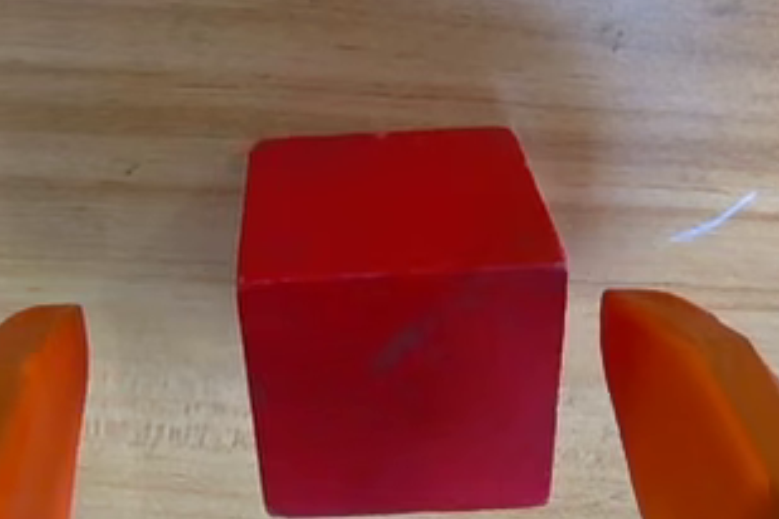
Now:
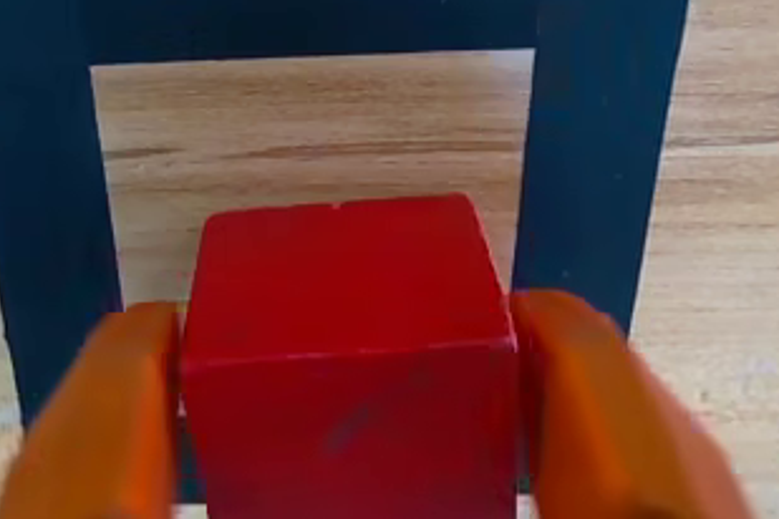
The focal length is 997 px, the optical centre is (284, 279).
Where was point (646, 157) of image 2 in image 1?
out of view
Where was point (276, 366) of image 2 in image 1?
moved
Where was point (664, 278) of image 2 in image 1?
out of view
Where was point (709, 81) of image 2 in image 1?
out of view
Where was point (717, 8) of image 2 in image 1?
out of view
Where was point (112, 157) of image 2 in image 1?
out of view
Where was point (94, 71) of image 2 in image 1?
out of view
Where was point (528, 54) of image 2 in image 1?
out of view
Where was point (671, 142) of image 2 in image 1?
out of view
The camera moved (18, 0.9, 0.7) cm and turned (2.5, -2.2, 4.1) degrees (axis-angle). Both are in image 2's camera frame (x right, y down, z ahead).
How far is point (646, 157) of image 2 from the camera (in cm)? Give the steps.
Same point in image 1: out of view, so can't triangulate
Depth by eye ≈ 14.5 cm
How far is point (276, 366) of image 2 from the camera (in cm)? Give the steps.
Same point in image 1: it moved, so can't triangulate
Depth by eye ≈ 11.4 cm
